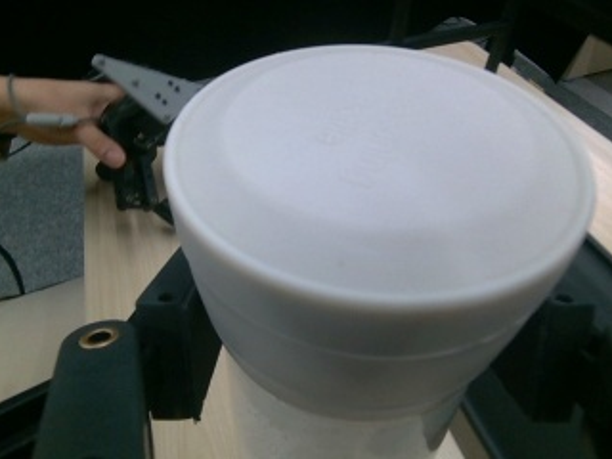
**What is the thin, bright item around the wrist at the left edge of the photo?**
A bracelet or wristband

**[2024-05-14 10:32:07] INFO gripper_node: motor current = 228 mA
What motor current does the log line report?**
The log line reports a motor current of 228 mA.

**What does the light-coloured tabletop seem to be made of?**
Wood or wood laminate

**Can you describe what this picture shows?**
A gripper's dark jaws are around a white, round-topped object above a light wooden table, while a person's hand holds a black device with a grey plate in the background.

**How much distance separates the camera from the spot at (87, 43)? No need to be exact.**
536 mm

